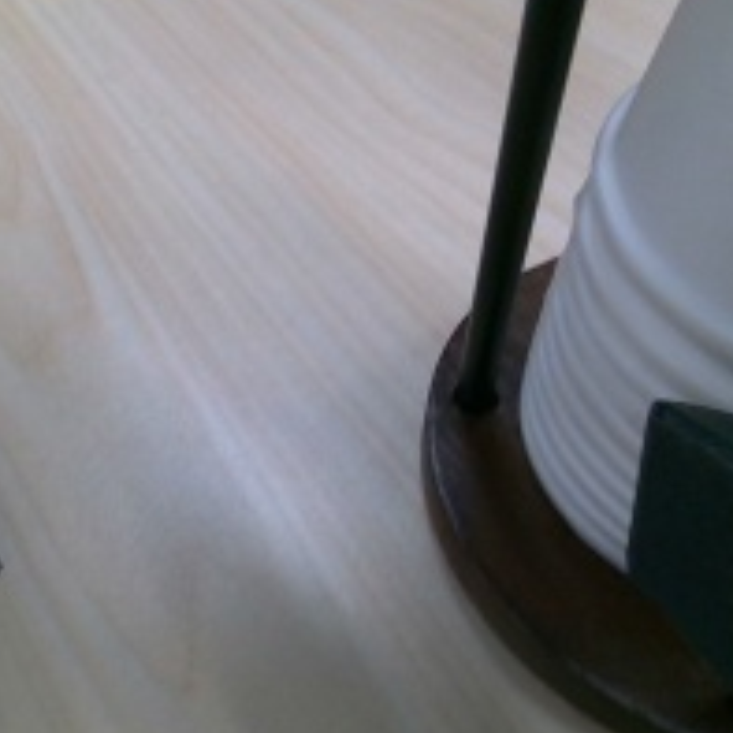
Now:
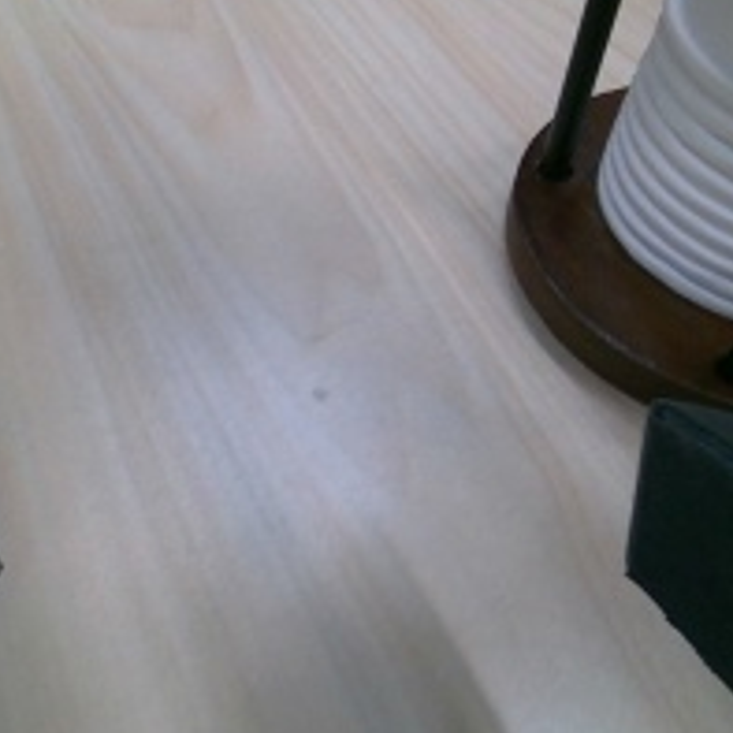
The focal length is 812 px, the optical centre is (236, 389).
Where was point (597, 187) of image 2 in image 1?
[531, 420]
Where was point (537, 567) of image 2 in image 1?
out of view
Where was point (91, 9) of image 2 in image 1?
out of view
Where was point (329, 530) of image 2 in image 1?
out of view
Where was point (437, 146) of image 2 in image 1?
[326, 355]
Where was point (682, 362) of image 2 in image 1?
[683, 697]
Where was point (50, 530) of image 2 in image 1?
out of view
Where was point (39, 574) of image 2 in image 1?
out of view
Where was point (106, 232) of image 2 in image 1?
out of view
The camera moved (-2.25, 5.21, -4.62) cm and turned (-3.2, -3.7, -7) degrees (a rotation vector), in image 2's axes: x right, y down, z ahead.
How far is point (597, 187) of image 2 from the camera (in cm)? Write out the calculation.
Same point in image 1: (531, 420)
Lens distortion: small
Corrected for the turn = (531, 420) rotated by (3.2, 3.7, 7) degrees = (588, 415)
Shift in y = 415 − 187 = 228 px
Pixels from centre = 415 − 389 = 26 px
Depth = (focal length × move down − pixels from centre × move ahead) / shift = (812 × 5.21 − 26 × (-4.62)) / 228 = (4230.52 − (-120.12)) / 228 = 4350.64 / 228 = 19.1 cm
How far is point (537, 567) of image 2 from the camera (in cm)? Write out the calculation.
Same point in image 1: out of view, so can't triangulate
Estimated depth ≈ 15.0 cm
